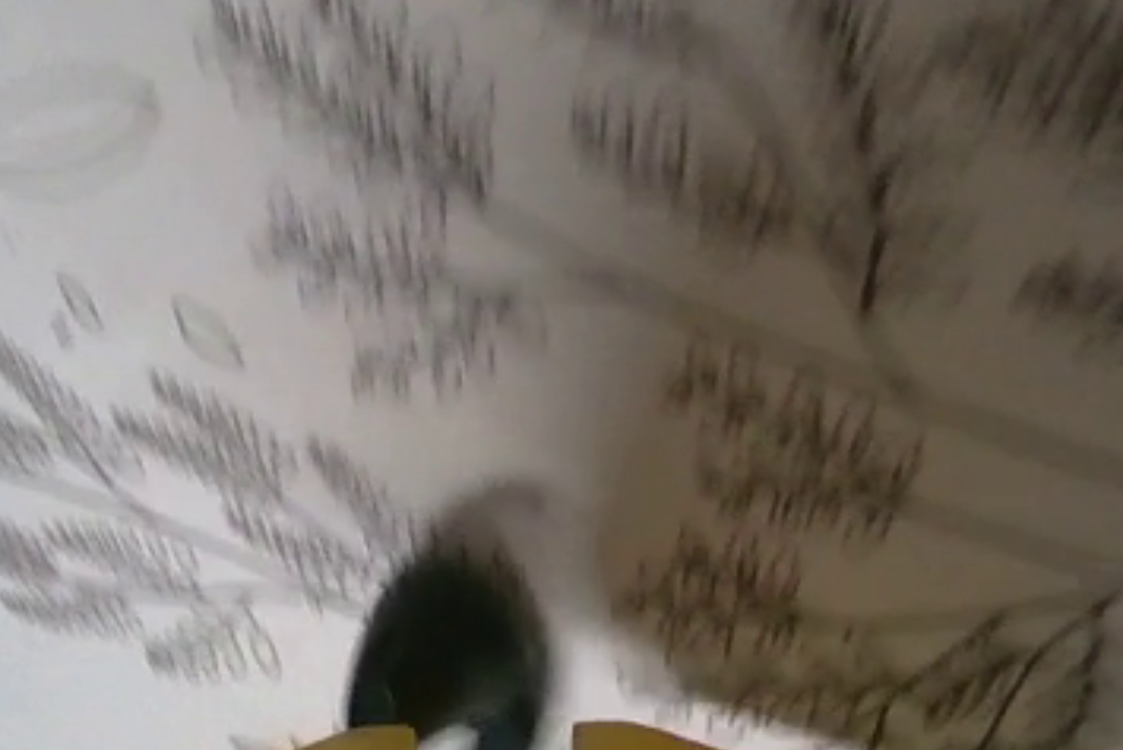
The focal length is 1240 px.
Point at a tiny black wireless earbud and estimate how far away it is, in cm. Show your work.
Position in the image: (453, 643)
Opposite edges: (356, 662), (539, 723)
Size in pixels = √((539 - 356)² + (723 - 662)²) = 193 px
True size ≈ 1.7 cm
Distance from the camera = focal length × true size / size in pixels = 1240 × 1.7 / 193 = 10.9 cm
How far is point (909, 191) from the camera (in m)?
0.08
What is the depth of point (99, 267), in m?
0.11
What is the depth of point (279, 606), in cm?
11.5
